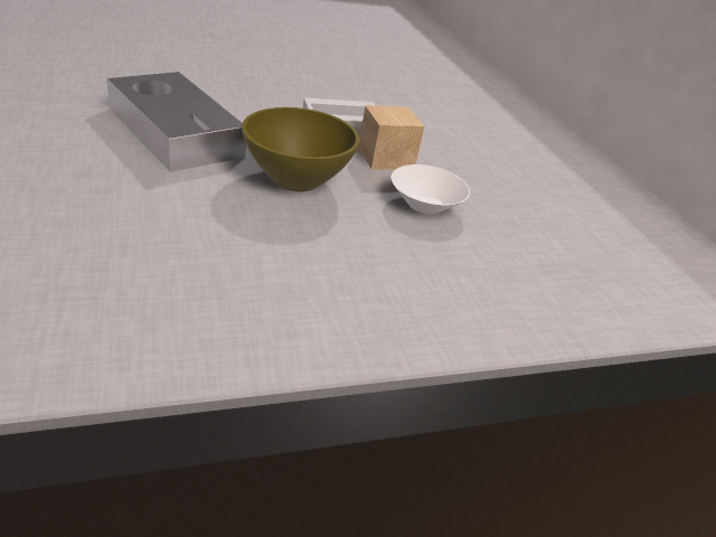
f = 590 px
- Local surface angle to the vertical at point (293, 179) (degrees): 36
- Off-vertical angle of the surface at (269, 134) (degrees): 30
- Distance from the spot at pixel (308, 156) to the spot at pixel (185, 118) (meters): 0.13
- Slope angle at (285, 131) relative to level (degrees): 60
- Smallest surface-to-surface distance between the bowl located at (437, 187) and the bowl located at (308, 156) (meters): 0.04
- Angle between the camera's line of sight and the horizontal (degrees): 36
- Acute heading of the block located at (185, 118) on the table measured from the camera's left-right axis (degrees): 51
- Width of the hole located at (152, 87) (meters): 0.04
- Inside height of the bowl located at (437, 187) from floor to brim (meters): 0.02
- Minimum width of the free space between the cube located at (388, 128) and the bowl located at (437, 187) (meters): 0.04
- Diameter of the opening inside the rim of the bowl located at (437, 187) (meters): 0.08
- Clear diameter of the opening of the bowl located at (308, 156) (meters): 0.11
